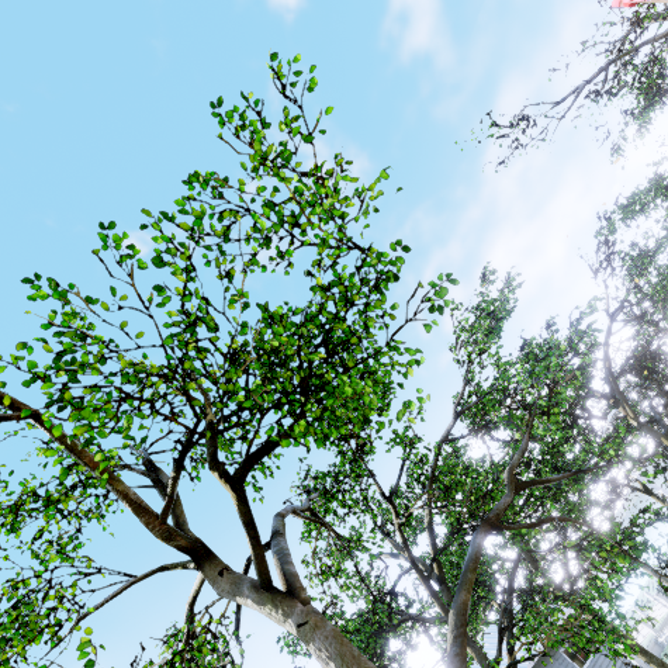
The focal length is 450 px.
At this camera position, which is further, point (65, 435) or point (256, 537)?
point (65, 435)

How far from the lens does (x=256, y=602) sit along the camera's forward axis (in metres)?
5.56

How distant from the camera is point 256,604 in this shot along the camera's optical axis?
219 inches

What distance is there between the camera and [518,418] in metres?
16.5

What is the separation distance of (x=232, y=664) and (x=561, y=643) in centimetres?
752

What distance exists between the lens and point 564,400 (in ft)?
31.2

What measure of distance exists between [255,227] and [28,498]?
579cm

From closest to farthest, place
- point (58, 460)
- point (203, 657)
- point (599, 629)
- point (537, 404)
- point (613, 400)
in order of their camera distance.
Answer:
point (58, 460) < point (203, 657) < point (537, 404) < point (599, 629) < point (613, 400)

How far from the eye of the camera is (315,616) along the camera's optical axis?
5114 mm

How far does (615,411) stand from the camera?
17.2 m

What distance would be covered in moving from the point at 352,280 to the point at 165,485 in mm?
4774

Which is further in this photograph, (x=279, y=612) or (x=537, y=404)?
(x=537, y=404)

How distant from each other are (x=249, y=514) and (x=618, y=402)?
877 inches

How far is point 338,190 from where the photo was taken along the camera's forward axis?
21.1 ft

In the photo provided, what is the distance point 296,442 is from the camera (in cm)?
549

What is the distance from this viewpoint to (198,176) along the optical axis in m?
6.33

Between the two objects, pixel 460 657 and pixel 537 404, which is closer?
pixel 460 657

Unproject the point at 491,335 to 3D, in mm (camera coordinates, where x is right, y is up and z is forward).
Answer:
(5607, -71, 15819)

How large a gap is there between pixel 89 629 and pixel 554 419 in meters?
9.97

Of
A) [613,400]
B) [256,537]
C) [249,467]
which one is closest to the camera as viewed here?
[256,537]

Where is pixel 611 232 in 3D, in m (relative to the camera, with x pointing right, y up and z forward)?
(12.64, 4.58, 20.45)

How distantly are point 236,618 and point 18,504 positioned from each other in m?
4.11

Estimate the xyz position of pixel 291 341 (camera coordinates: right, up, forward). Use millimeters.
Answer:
(-526, -100, 5720)
